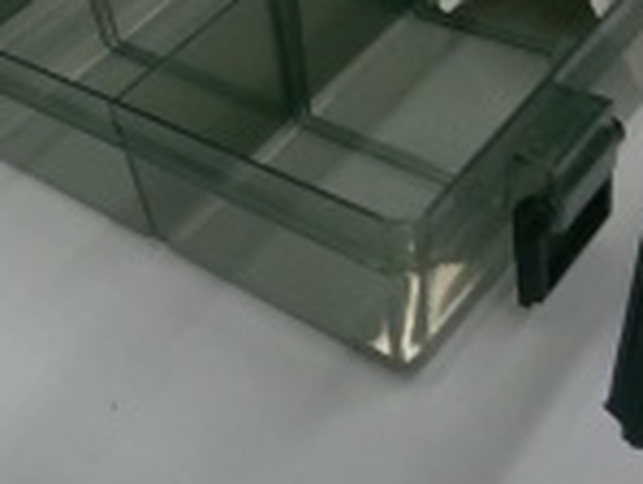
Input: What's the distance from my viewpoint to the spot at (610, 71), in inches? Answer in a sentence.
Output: Seen from the camera, the spot at (610, 71) lies at a depth of 7.3 inches.
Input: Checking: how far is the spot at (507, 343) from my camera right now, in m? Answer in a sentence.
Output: Looking through the camera, the spot at (507, 343) is about 0.178 metres away.
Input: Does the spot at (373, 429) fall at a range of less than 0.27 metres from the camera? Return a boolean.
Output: True
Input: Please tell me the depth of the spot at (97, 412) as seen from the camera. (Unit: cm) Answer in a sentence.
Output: Seen from the camera, the spot at (97, 412) lies at a depth of 17.3 centimetres.
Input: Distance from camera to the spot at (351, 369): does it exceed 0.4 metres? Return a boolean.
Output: False
